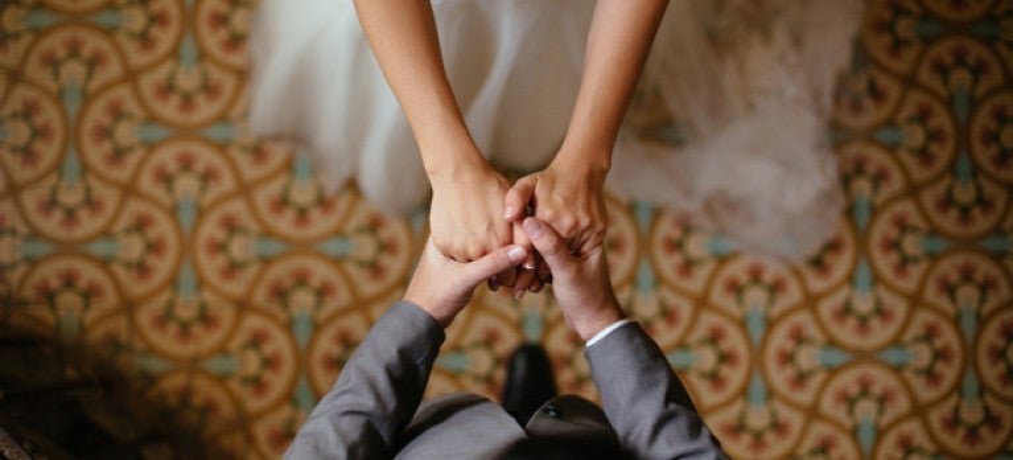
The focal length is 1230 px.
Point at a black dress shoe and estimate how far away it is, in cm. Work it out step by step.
Pixel: (527, 382)
Edge pixels: (521, 424), (535, 344)
Size in the image = sqrt((535 - 521)^2 + (424 - 344)^2) = 81 px
Real size: about 15.5 cm
Distance from the camera = focal length * real size / size in the image = 1230 * 15.5 / 81 = 235.4 cm
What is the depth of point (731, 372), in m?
2.63
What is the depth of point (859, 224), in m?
2.64
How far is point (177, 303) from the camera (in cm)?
257.6
